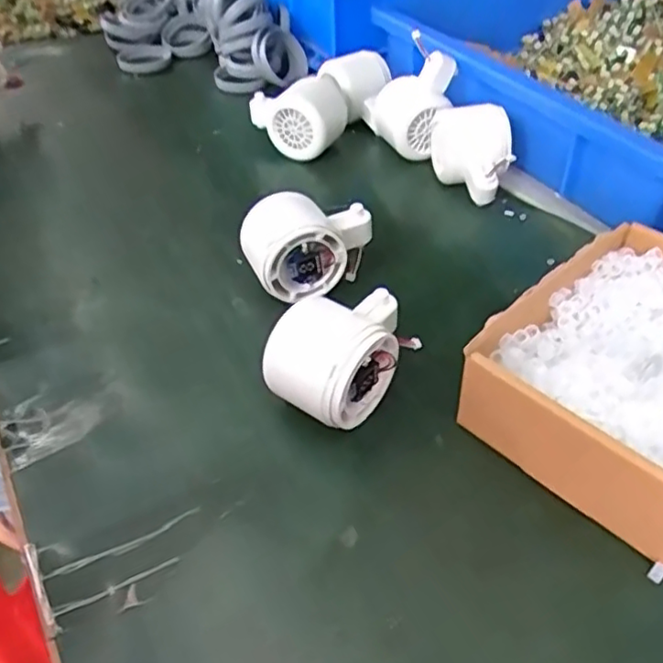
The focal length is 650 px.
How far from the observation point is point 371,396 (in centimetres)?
35.1

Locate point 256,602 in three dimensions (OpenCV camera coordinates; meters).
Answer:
(-0.032, 0.116, 0.279)

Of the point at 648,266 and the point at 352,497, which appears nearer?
the point at 352,497

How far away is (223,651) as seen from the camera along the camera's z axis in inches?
10.34

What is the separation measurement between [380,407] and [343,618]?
117 millimetres

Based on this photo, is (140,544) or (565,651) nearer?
(565,651)

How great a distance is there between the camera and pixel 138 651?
0.860 feet

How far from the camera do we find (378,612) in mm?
276

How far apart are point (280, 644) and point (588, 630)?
129 mm

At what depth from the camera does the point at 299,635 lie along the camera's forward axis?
269 mm

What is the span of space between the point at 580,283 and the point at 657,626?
18.5 centimetres

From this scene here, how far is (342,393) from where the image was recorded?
0.319 m

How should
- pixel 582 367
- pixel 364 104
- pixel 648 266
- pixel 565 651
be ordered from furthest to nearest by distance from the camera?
pixel 364 104, pixel 648 266, pixel 582 367, pixel 565 651

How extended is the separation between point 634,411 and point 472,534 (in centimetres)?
9.7

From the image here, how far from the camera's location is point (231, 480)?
12.69 inches

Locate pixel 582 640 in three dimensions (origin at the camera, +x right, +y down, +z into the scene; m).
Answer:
(0.104, 0.128, 0.268)

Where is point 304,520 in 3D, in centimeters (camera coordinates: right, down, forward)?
(-1.3, 9.0, 30.8)

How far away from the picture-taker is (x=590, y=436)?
28.3 cm

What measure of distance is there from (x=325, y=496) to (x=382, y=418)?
57 mm

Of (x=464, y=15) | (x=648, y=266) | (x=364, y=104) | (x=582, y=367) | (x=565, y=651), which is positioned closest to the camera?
(x=565, y=651)

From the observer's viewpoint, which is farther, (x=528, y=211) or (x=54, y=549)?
(x=528, y=211)

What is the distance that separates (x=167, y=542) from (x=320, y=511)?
73 millimetres

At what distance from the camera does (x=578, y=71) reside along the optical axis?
0.634 m
